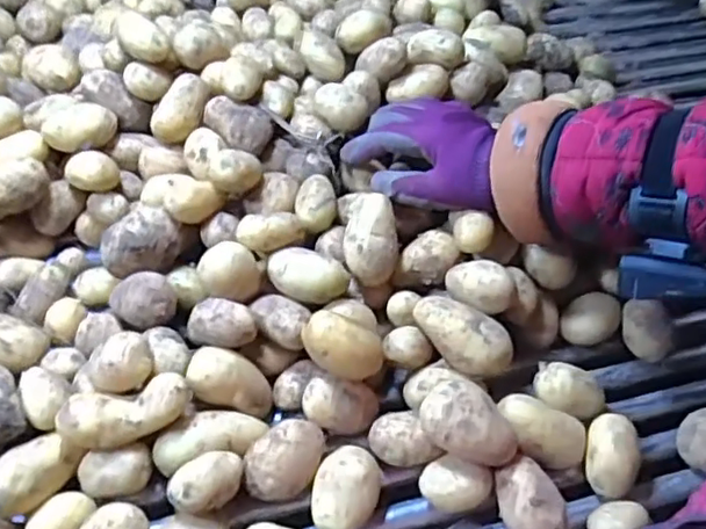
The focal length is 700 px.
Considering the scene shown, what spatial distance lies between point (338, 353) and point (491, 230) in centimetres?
14.8

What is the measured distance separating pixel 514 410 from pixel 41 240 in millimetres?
398

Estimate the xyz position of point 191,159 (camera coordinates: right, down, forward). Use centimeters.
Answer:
(-12.8, -8.3, 55.7)

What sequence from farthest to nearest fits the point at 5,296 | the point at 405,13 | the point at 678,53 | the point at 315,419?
1. the point at 678,53
2. the point at 405,13
3. the point at 5,296
4. the point at 315,419

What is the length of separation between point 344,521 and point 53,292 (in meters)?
0.28

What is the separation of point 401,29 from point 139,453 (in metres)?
0.42

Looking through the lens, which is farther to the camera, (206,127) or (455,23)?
(455,23)

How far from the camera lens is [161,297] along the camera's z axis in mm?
505

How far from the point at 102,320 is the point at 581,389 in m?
0.35

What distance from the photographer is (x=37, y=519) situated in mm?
442

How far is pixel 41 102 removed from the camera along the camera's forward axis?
59.3 centimetres

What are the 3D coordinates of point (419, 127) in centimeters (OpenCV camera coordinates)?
(5.1, -10.4, 53.2)

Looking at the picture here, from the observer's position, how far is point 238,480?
0.45m

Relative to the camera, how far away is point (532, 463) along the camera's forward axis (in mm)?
460

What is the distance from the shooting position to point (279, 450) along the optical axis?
457 millimetres

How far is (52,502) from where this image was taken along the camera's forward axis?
1.468ft

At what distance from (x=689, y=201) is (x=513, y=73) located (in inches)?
11.04

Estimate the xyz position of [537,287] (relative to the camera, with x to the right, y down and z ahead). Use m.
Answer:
(0.144, 0.018, 0.551)

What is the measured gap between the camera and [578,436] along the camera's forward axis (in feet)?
1.55

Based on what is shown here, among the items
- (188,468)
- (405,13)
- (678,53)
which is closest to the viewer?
(188,468)

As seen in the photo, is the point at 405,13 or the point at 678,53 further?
the point at 678,53

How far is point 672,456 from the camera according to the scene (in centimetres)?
50.2
